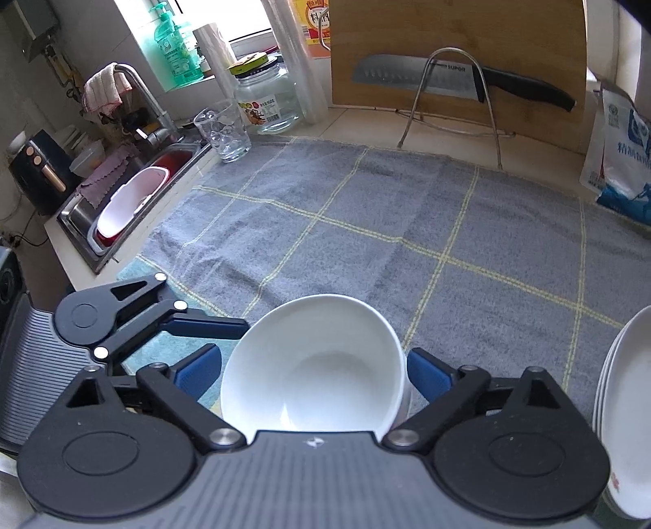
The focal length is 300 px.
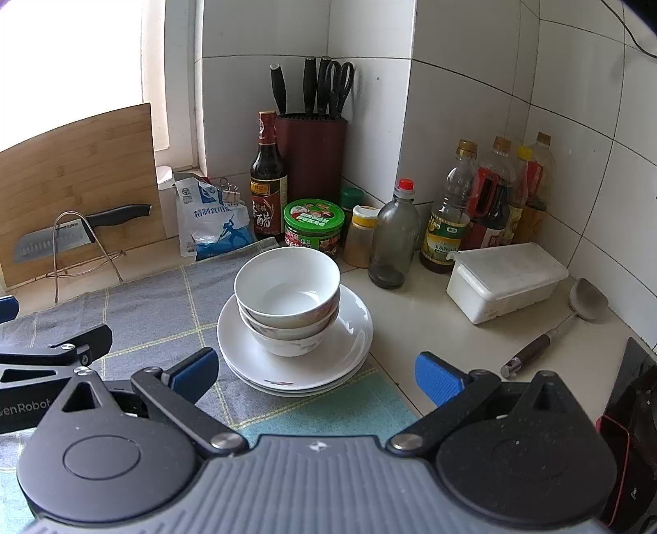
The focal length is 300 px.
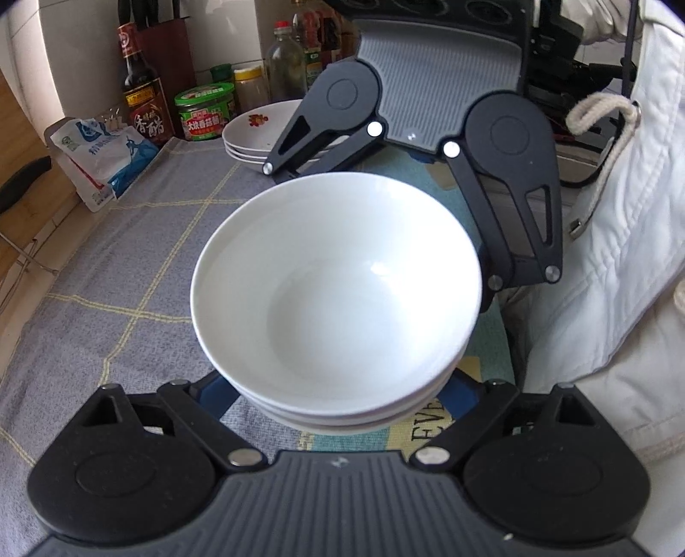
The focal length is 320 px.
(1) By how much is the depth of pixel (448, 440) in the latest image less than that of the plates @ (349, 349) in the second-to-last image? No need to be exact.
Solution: 28 cm.
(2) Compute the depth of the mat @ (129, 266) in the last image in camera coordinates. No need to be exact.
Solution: 26 cm.
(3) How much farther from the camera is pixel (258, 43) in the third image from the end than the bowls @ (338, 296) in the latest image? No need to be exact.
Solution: 43 cm.
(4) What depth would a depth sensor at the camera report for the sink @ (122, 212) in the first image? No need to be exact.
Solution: 63 cm.
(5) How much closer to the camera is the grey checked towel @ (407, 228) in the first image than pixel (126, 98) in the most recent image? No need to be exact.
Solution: 8 cm.
